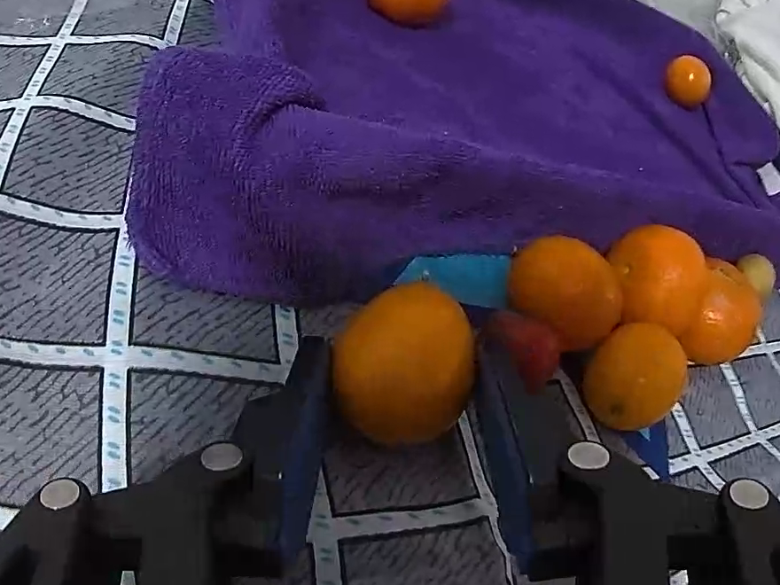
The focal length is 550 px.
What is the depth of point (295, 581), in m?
0.092
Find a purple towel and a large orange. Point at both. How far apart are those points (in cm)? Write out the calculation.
Purple towel: pixel (339, 145), depth ~ 12.7 cm
Large orange: pixel (403, 357), depth ~ 10.9 cm
Gap across the image ~ 4.8 cm
Depth gap = 12.7 - 10.9 = 1.8 cm
Distance = sqrt(gap across the image**2 + depth gap**2) = sqrt(4.8**2 + 1.8**2) = 5.1 cm
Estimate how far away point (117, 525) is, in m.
0.061
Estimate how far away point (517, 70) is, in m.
0.261
